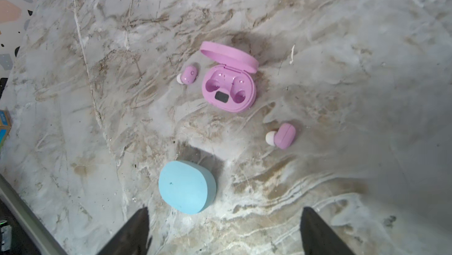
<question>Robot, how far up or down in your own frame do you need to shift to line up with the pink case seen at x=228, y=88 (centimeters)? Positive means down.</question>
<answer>-0.3</answer>
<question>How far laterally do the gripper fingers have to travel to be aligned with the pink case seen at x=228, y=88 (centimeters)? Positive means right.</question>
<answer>0.6</answer>
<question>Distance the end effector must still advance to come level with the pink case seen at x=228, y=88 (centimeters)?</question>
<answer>13.0</answer>
